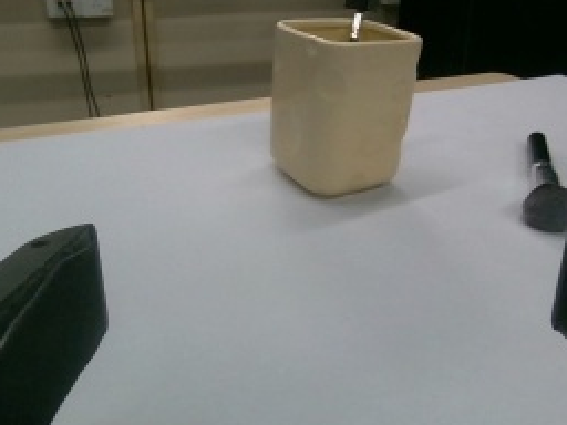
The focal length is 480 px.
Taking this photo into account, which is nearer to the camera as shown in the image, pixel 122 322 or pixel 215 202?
pixel 122 322

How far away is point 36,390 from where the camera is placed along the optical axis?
6.9cm

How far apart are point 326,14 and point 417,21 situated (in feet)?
1.36

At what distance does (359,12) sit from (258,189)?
15.4 centimetres

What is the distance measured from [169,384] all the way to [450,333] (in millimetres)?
135

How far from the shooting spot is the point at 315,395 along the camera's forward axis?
7.91 inches

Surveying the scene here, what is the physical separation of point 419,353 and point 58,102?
4.627 ft

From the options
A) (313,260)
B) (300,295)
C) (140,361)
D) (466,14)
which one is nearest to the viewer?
(140,361)

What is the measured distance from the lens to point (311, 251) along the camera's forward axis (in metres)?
0.29

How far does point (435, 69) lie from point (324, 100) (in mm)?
1368

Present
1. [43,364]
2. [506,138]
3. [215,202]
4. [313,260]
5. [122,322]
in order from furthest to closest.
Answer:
[506,138] > [215,202] > [313,260] > [122,322] > [43,364]

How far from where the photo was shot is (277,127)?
0.35m

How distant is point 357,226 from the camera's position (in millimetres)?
316

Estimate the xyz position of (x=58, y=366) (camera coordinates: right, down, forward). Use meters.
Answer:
(-0.035, 0.024, 0.075)

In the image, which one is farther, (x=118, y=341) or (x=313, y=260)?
(x=313, y=260)

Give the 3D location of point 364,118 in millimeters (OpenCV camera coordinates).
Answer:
(53, -62, 315)

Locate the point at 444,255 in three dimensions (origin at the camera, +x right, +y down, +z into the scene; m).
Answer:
(0.098, 0.026, 0.293)

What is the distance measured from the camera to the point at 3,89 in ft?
4.24

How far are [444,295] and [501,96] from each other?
1.376ft

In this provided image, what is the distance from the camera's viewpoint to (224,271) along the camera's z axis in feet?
0.88

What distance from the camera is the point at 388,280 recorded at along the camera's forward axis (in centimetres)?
26.9

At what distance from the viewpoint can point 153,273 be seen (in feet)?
0.87

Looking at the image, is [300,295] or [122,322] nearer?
[122,322]
